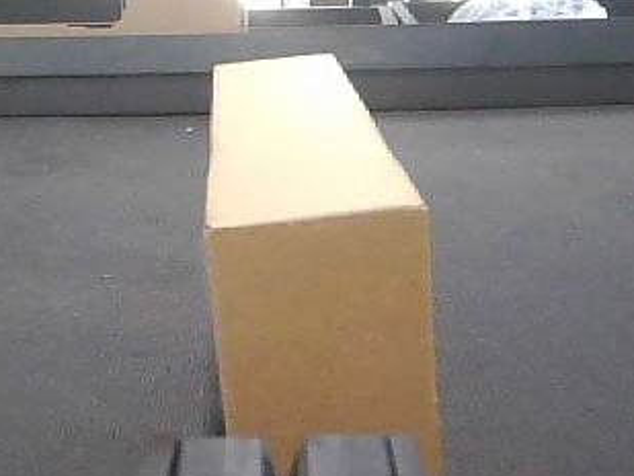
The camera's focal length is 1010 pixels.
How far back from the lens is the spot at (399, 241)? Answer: 22.0 centimetres
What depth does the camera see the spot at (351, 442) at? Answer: 11.1 centimetres
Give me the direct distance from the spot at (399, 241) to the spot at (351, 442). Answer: 11.2 centimetres
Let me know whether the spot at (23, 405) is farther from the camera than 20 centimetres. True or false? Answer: True
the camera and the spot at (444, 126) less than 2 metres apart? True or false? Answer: True
